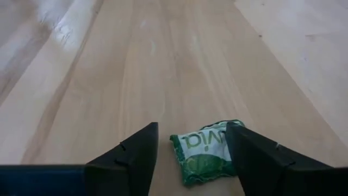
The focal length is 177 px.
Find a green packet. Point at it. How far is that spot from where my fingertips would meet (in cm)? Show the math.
Where the fingertips would meet: at (191, 129), depth ≈ 10.9 cm
Green packet: at (206, 152), depth ≈ 9.8 cm
Forward = object depth − fingertip depth = 9.8 − 10.9 = -1.1 cm
Right of the fingertips ≈ 0.7 cm
Down from the fingertips ≈ 1.1 cm
Distance = √(forward² + right² + down²) = √((-1.1)² + 0.7² + 1.1²) = 1.7 cm
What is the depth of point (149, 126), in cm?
9.8
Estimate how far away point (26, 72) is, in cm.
14.6
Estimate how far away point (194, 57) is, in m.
0.15
